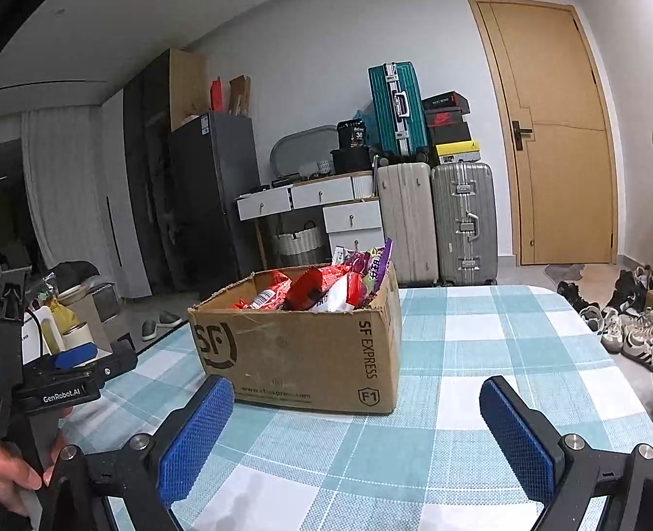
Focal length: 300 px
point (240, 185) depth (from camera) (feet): 7.1
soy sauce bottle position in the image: Can't see any soy sauce bottle.
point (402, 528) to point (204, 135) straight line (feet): 7.5
